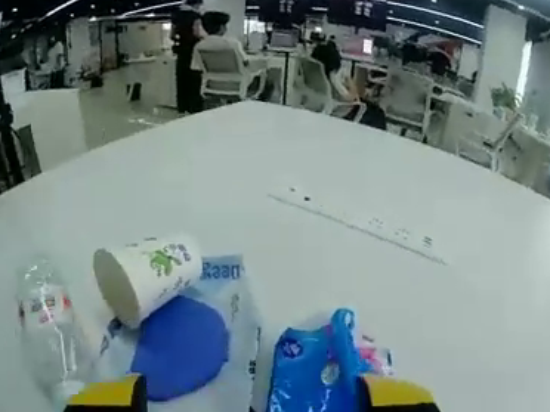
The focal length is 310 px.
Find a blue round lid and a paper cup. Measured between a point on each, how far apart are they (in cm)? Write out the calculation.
Blue round lid: at (189, 368), depth ≈ 21.7 cm
Paper cup: at (147, 275), depth ≈ 23.3 cm
Difference in the image plane ≈ 7.7 cm
Depth difference = 23.3 - 21.7 = 1.6 cm
Total distance = √(difference in the image plane² + depth difference²) = √(7.7² + 1.6²) = 7.9 cm
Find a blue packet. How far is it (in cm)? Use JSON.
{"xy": [315, 393], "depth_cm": 20.6}
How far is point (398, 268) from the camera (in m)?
0.357
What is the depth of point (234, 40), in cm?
230.8
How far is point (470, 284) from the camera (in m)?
0.332
